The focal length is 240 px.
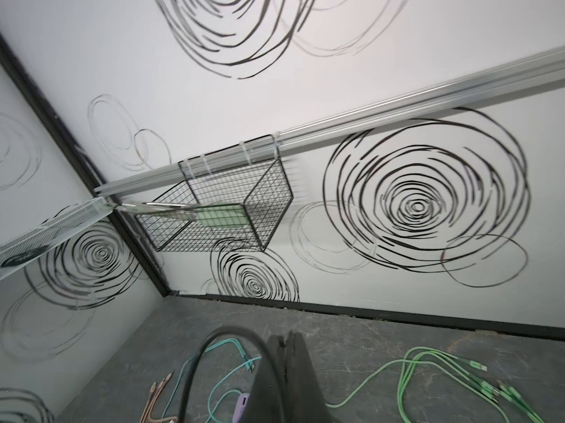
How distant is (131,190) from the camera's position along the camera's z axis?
74.8 centimetres

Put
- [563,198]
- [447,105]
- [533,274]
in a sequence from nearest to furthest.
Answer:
[447,105] < [563,198] < [533,274]

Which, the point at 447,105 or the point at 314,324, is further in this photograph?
the point at 314,324

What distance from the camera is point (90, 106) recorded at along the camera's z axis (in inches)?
24.62

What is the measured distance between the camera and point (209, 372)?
56.8 centimetres

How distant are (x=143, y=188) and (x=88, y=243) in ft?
0.820

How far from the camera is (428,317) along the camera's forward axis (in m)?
0.512

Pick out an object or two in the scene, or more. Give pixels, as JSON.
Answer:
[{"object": "thin black cable", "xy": [226, 330]}]

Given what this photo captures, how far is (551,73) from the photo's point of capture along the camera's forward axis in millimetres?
265

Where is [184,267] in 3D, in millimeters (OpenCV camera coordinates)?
(-354, 188, 858)

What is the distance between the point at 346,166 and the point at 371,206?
0.093 metres

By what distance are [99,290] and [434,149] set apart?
38.57 inches

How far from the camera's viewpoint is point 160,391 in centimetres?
56.7

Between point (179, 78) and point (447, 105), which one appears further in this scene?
point (179, 78)

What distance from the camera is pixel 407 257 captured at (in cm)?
48.9

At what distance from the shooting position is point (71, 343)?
2.286ft

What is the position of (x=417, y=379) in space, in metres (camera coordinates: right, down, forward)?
(0.239, 0.277, 0.418)

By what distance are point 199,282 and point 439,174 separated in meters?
0.786
